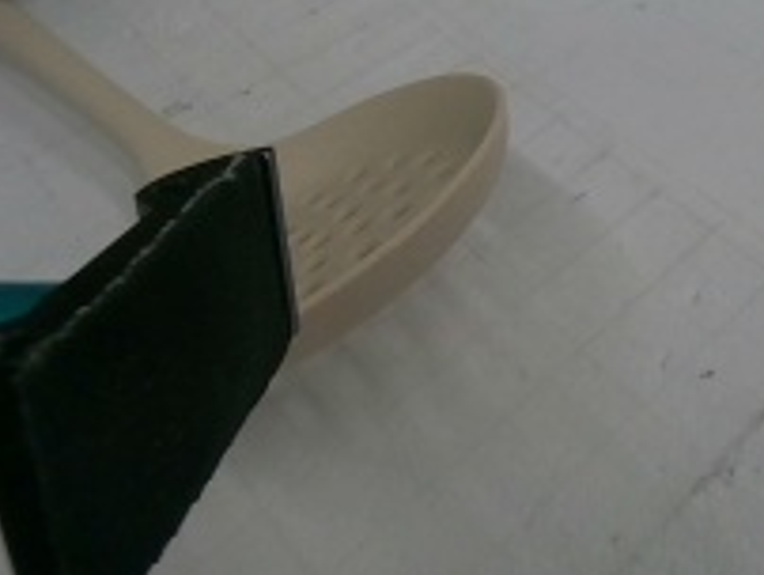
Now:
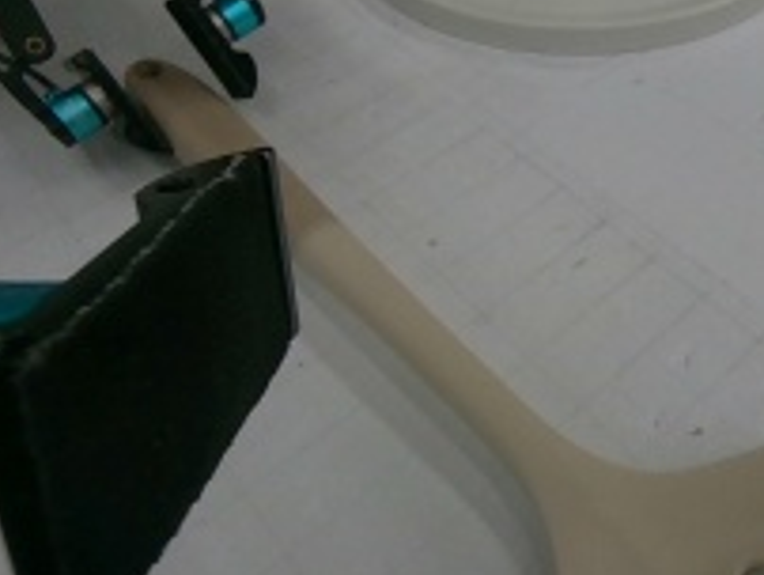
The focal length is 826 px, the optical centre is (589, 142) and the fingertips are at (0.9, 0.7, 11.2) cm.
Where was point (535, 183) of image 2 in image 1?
[529, 114]
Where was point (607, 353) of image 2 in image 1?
[609, 292]
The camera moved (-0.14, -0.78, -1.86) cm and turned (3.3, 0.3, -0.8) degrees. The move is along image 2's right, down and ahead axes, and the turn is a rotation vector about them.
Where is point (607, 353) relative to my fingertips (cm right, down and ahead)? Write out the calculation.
Same point in image 1: (609, 292)
Lens distortion: small, but the point shifts too little to triangulate reliably
Depth by eye ~ 21.5 cm
Right of the camera = (x - centre x) * depth / focal length = (607 - 589) * 21.5 / 826 = 0.5 cm
Down from the camera = (y - centre y) * depth / focal length = (353 - 142) * 21.5 / 826 = 5.5 cm
Offset = (right, down, depth) - fingertips = (0.5, 5.5, 21.5) - (0.9, 0.7, 11.2) = (-0.4, 4.8, 10.3) cm
Between the fingers? no
